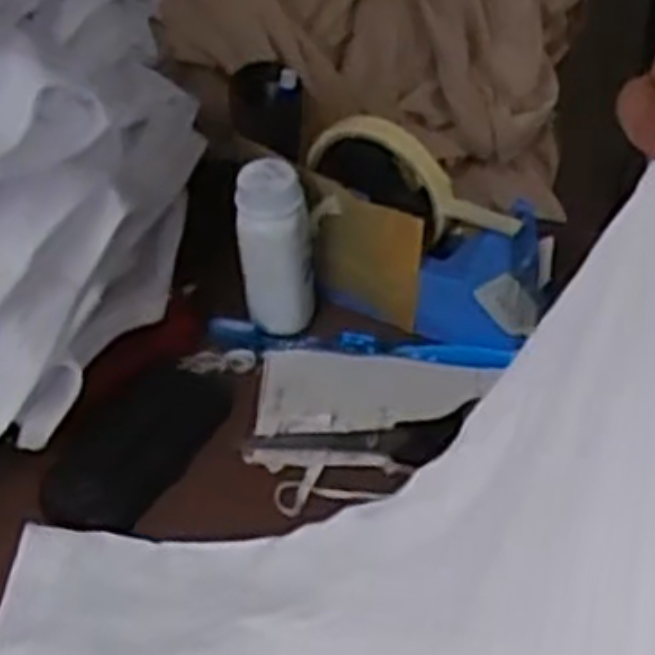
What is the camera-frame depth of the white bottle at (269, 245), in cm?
66.8
